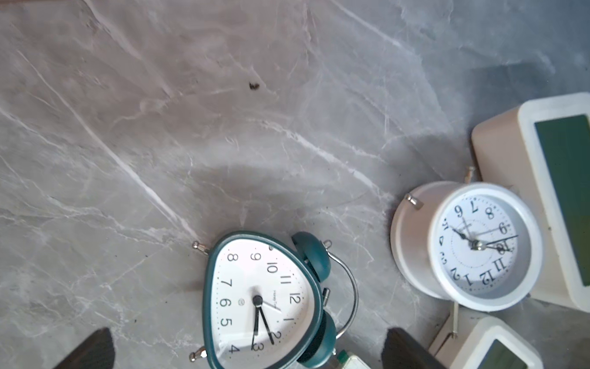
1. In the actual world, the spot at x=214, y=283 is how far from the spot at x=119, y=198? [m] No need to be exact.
approx. 0.11 m
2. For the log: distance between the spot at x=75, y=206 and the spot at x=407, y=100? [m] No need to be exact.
approx. 0.30 m
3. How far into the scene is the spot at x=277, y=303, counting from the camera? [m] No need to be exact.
approx. 0.19 m
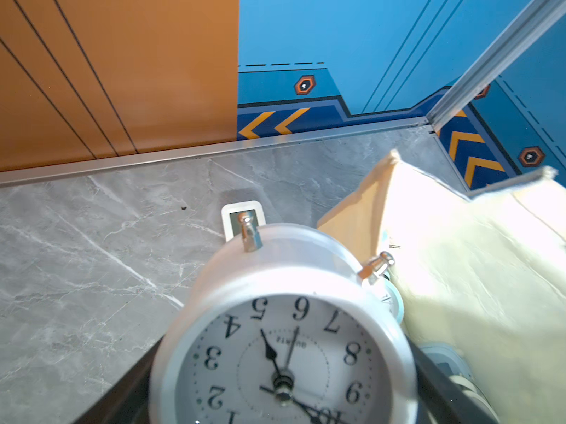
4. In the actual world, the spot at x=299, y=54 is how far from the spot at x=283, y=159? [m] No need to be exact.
approx. 0.19 m
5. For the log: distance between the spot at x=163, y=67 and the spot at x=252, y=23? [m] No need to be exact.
approx. 0.14 m
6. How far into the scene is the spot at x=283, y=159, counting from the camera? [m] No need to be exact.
approx. 0.52 m
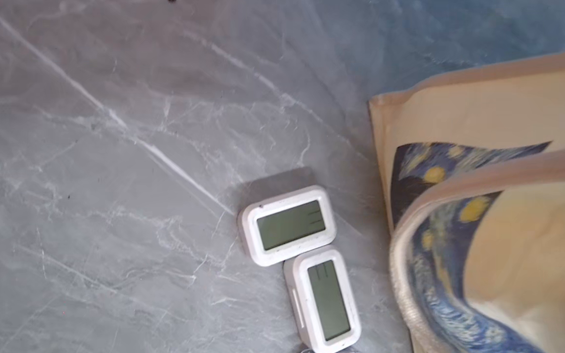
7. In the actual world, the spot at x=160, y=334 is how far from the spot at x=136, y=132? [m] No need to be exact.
approx. 0.17 m
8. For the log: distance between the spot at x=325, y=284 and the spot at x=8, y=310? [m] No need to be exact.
approx. 0.27 m
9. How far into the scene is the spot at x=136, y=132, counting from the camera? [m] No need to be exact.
approx. 0.30 m
